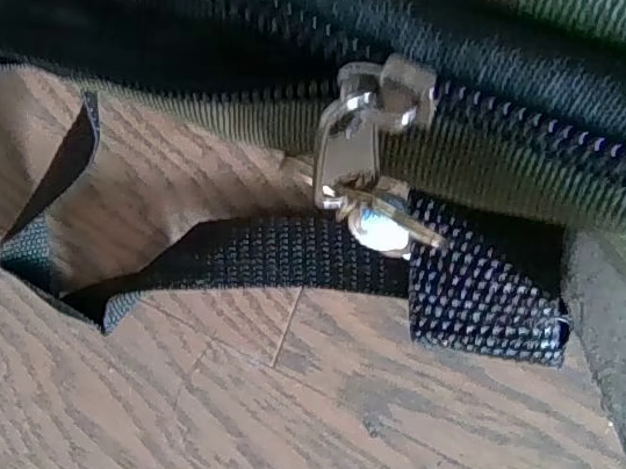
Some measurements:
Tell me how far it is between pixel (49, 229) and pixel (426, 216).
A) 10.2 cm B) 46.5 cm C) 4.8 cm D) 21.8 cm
D) 21.8 cm

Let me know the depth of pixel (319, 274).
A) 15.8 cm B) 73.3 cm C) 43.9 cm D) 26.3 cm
D) 26.3 cm

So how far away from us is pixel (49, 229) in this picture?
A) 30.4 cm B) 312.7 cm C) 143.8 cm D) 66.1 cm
A) 30.4 cm

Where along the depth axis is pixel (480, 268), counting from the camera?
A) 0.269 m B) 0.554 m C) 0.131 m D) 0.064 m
C) 0.131 m

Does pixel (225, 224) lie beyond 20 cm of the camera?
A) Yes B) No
A) Yes

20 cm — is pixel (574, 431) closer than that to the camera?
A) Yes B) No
B) No

